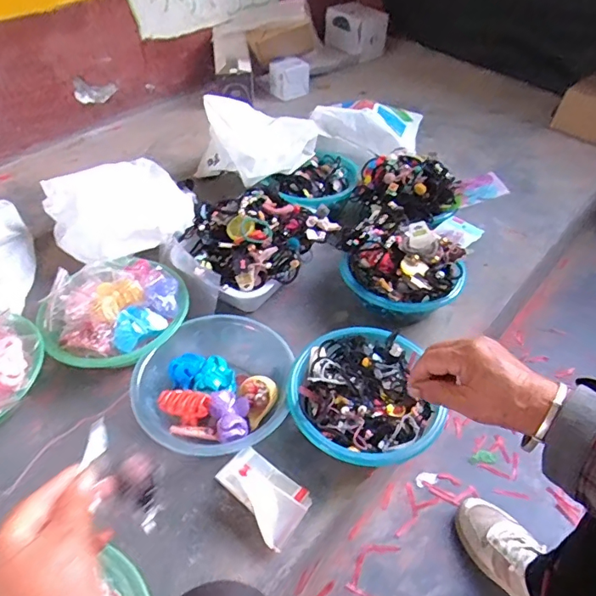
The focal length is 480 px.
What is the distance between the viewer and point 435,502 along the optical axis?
2.774ft

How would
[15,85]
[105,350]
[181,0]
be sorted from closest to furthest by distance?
[105,350] < [15,85] < [181,0]

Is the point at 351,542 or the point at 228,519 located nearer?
the point at 228,519

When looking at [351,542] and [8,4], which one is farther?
[8,4]

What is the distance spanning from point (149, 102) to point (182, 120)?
118 millimetres

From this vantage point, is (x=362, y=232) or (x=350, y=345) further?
(x=362, y=232)

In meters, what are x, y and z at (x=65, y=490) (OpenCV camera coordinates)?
(-0.152, 0.126, 0.314)

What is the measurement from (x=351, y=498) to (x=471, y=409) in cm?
34.7

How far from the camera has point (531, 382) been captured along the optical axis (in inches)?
15.21

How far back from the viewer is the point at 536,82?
1.729m

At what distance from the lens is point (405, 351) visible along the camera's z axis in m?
0.755

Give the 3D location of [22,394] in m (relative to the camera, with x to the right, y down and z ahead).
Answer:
(-0.389, 0.136, 0.680)

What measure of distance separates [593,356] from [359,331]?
663 mm

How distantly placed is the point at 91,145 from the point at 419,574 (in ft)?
4.374

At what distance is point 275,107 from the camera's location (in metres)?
1.653

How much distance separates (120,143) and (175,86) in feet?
1.006

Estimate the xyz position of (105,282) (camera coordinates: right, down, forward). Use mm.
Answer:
(-324, -26, 810)

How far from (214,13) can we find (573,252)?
1.342m

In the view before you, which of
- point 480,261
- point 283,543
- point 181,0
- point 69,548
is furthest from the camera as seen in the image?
point 181,0

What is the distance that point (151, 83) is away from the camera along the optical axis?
1514mm

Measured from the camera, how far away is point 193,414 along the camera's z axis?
2.343ft

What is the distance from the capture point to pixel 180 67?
1.541m

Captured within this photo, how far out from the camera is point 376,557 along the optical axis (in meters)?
0.775
